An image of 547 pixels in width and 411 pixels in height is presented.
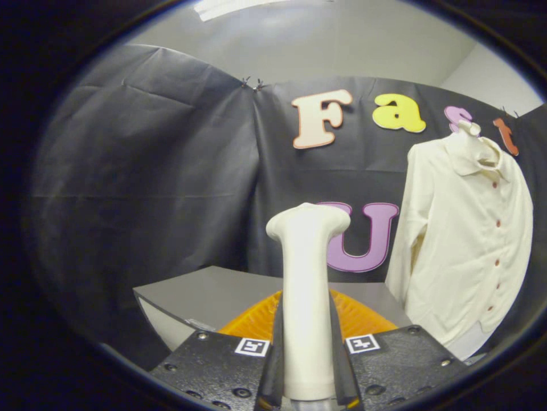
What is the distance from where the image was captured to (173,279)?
0.406m

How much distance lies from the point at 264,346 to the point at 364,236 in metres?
0.603

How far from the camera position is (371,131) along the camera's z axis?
1.939ft

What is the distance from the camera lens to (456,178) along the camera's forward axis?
224 millimetres

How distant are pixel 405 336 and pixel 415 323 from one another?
11.59 inches

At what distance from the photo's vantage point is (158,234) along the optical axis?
17.87 inches

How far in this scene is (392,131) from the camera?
0.559 meters

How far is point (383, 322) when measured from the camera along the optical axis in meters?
0.071

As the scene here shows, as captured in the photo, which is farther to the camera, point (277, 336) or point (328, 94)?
point (328, 94)

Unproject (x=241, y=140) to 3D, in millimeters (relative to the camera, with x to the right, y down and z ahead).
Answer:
(-134, -292, 697)

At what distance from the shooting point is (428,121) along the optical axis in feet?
1.648

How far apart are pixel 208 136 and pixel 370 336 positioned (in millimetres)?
706

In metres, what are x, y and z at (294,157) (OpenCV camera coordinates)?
(0.077, -0.210, 0.694)

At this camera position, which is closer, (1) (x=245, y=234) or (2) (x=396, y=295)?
(2) (x=396, y=295)

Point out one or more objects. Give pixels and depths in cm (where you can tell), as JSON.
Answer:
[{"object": "white garment steamer", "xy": [306, 269]}, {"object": "cream button-up shirt", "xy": [466, 240], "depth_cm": 19.4}, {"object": "grey table", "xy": [213, 294], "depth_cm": 34.7}]

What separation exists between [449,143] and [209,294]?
0.641 metres

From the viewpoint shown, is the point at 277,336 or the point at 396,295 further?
the point at 396,295

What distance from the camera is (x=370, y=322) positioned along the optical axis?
74 millimetres
